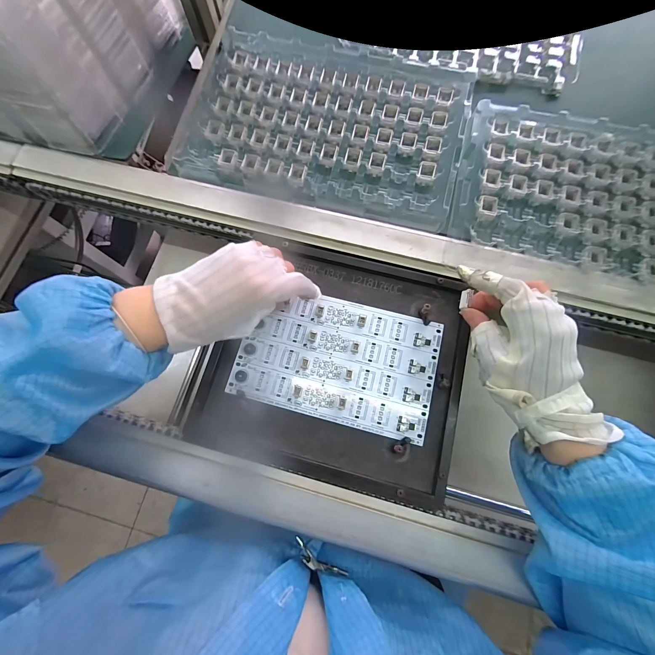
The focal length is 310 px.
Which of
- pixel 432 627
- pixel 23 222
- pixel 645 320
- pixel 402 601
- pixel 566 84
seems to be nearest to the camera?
pixel 432 627

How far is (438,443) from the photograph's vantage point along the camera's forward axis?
306 mm

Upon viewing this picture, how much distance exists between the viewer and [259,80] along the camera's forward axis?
401 millimetres

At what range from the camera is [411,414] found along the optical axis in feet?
1.03

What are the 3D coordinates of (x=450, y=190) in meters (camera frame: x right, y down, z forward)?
(0.138, -0.155, 0.346)

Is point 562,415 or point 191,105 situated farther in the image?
point 191,105

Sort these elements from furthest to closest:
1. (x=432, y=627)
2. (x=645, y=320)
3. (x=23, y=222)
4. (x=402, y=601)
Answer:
(x=23, y=222), (x=645, y=320), (x=402, y=601), (x=432, y=627)

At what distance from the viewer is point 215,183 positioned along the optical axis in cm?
38.4

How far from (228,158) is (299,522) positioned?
411mm

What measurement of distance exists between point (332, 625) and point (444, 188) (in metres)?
0.42

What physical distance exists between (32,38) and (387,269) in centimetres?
42.7

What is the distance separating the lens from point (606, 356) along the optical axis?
45.7 centimetres

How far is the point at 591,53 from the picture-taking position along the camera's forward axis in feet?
1.27

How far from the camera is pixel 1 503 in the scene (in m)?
0.21

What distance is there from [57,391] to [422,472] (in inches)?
12.24

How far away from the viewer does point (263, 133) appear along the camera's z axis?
38.7cm

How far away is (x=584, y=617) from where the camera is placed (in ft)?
0.77

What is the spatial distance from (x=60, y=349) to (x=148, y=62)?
462 mm

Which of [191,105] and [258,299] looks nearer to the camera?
[258,299]

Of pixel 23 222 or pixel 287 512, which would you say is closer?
pixel 287 512

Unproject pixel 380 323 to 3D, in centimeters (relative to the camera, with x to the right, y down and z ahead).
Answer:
(5.8, -0.5, 33.8)

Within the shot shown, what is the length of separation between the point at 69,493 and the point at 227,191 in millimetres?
1155

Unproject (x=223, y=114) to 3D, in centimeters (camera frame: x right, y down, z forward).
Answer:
(-13.3, -27.1, 39.1)
